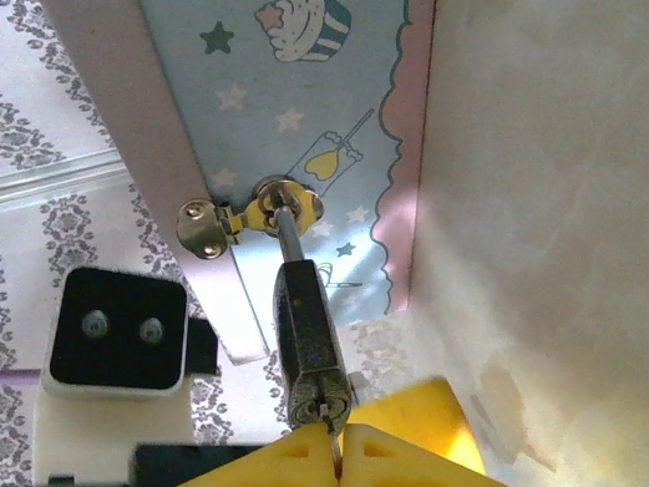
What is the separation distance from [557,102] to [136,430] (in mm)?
152

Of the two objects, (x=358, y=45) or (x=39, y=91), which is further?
(x=39, y=91)

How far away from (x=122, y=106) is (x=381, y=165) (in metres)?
0.066

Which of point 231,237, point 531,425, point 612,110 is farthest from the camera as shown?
point 231,237

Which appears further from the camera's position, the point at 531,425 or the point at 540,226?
the point at 531,425

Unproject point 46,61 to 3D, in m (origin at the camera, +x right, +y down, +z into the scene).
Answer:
(-0.309, -0.202, 0.555)

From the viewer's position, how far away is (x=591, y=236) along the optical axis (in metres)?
0.075

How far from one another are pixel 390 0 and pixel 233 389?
2.150 feet

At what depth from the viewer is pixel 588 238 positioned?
0.076 metres

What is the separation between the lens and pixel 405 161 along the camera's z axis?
0.136 metres

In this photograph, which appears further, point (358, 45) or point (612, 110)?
point (358, 45)

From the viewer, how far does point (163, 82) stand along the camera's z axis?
0.328ft

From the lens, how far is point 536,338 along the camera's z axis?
0.329ft

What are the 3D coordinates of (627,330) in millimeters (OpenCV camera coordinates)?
(45, 13, 72)

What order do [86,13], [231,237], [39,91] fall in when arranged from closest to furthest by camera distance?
1. [86,13]
2. [231,237]
3. [39,91]

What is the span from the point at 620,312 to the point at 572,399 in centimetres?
2.8

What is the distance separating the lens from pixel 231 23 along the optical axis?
0.096 metres

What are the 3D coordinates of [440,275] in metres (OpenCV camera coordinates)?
(0.036, 0.010, 0.151)

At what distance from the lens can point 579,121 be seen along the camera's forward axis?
0.071 meters

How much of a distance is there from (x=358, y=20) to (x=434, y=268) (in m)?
0.079

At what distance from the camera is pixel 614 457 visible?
8.3 centimetres

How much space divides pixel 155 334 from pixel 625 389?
0.464 feet

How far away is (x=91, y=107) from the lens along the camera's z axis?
2.128 feet
